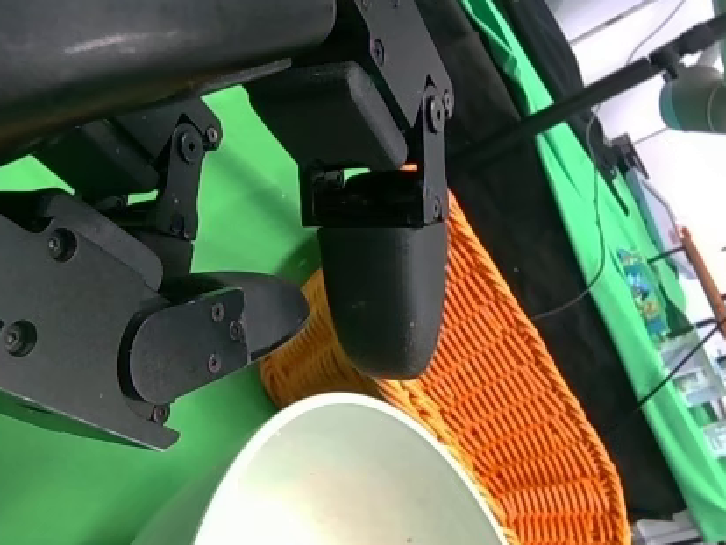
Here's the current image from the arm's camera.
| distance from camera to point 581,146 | 40.5 in |
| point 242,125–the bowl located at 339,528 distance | 9.6 in |
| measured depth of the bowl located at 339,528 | 11.9 in |
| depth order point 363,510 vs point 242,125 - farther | point 242,125 |
